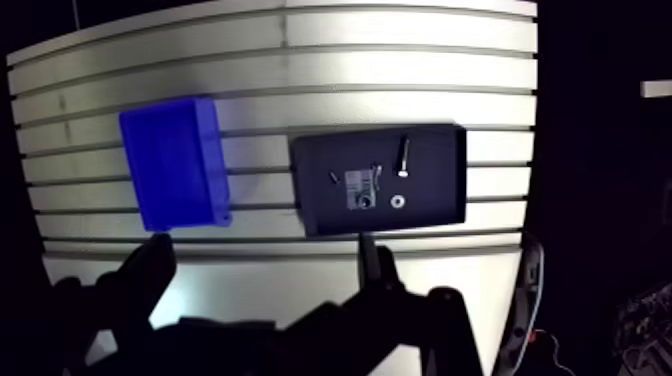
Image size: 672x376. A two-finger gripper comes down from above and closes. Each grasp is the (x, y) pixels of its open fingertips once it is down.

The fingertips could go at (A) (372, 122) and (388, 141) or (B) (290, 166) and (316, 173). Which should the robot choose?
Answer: B

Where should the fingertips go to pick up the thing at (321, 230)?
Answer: [[379, 119], [381, 144]]

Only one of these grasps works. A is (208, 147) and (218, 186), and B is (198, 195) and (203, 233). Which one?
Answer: B

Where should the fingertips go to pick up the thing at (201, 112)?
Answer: [[199, 177], [232, 177]]

